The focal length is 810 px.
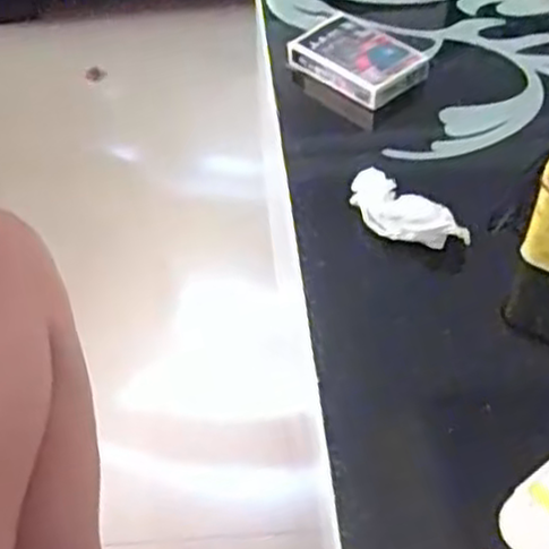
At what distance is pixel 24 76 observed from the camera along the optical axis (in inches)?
63.06

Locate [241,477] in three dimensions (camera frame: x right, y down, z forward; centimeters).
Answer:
(-3.3, 19.6, 78.6)

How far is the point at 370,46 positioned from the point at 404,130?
7.8cm

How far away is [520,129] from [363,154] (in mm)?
112

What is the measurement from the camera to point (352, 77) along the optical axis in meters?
0.596

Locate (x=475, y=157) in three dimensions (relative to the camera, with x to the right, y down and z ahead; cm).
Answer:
(13.7, -8.0, 56.9)

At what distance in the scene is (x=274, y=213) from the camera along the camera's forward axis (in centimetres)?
101.3

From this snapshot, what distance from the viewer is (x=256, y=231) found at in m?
1.029

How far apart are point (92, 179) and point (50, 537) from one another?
675 millimetres

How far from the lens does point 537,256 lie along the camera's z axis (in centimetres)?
49.6

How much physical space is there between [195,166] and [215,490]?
0.459 metres

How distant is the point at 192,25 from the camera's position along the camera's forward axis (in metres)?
1.330

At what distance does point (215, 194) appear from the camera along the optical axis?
1.056 m

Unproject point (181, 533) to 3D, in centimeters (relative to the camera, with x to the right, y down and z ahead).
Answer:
(-8.7, 24.1, 75.5)

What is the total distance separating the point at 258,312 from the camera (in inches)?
40.77

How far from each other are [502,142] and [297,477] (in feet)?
1.225

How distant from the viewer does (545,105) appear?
604 mm
